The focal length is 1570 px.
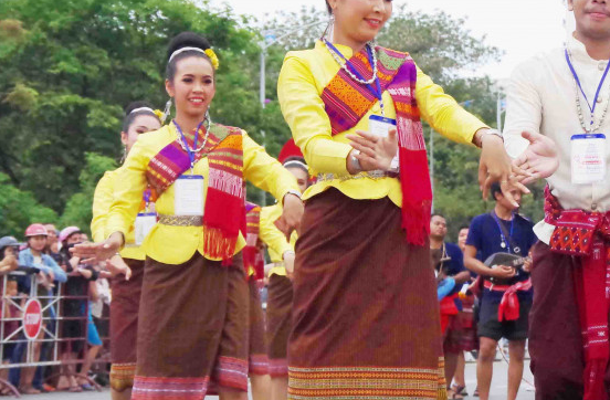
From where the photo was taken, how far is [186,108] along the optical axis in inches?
298

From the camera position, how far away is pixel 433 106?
552cm

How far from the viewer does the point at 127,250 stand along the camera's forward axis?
8840 millimetres

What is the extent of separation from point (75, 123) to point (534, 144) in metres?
37.6

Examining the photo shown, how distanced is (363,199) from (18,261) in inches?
537

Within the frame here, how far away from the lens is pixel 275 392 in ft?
38.7

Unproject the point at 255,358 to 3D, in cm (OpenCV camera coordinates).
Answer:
(-32, 104, 1038)

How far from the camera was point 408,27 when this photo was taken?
197ft

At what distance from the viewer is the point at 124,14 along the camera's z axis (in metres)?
42.5

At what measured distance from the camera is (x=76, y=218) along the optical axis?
37326mm

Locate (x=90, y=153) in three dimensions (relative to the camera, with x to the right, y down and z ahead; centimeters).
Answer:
(-537, -118, 3981)

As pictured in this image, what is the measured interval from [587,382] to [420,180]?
3.23ft

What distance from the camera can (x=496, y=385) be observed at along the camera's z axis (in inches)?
795

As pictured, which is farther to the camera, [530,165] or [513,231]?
[513,231]

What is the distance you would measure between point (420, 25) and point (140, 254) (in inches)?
2067

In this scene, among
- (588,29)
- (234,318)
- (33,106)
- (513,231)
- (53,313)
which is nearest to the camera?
(588,29)

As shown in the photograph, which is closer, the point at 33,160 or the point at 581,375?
the point at 581,375

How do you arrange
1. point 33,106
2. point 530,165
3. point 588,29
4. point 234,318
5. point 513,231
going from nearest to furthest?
point 530,165
point 588,29
point 234,318
point 513,231
point 33,106

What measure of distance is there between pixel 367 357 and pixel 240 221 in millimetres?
2290

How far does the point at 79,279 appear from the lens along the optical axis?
19.5m

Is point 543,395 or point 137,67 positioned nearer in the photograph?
point 543,395

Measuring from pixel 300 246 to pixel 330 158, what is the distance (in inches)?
17.0

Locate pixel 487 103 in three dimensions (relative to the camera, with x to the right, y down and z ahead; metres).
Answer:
(7.46, -3.95, 63.94)
